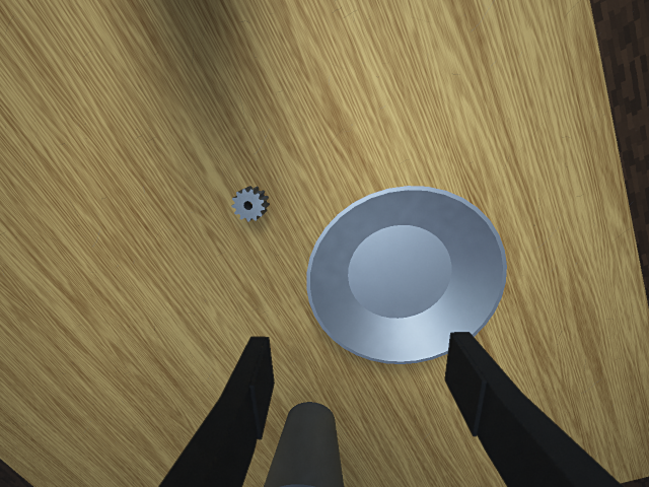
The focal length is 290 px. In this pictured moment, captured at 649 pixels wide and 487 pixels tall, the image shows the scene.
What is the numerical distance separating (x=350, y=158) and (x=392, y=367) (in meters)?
0.210

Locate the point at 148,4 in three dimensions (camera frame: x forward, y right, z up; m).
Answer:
(0.199, -0.122, 0.166)

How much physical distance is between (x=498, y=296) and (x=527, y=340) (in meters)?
0.083

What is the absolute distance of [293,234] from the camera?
0.250 m

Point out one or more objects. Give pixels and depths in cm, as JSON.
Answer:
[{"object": "gear", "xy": [246, 206], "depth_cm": 23.2}, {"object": "cup", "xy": [307, 449], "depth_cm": 25.6}, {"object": "plate", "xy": [406, 274], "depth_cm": 25.3}]

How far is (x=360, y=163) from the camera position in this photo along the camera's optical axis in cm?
22.8

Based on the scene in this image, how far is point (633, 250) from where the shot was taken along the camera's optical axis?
0.791ft

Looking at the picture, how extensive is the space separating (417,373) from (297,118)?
26.7 cm

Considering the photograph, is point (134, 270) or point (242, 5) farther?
point (134, 270)

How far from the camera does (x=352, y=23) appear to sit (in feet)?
0.649

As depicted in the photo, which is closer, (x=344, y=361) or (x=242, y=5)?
(x=242, y=5)

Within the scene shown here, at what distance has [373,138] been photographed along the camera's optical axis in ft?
0.727

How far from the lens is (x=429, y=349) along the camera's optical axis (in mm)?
258

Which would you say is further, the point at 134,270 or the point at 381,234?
the point at 134,270

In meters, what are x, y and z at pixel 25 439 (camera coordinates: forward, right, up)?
(0.353, -0.368, -0.242)

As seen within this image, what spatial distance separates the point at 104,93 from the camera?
21.9 centimetres

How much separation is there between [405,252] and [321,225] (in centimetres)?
7.5

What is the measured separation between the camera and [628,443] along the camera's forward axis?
0.312 m
